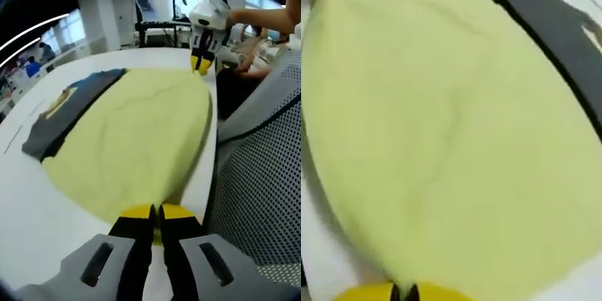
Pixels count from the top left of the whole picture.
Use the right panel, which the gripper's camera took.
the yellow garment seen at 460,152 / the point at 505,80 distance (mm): 88
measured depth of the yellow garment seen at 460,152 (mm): 169
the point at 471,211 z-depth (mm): 152
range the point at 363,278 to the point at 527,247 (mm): 97
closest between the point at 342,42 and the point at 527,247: point at 527,247
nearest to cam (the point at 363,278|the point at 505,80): point at 363,278
